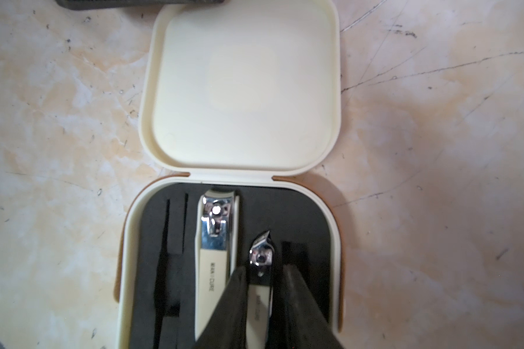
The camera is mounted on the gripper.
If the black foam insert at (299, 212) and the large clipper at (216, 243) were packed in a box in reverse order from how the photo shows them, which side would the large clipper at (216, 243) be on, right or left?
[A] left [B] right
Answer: [B]
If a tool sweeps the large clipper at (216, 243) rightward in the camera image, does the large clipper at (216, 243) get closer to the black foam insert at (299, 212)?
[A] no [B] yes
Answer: [B]
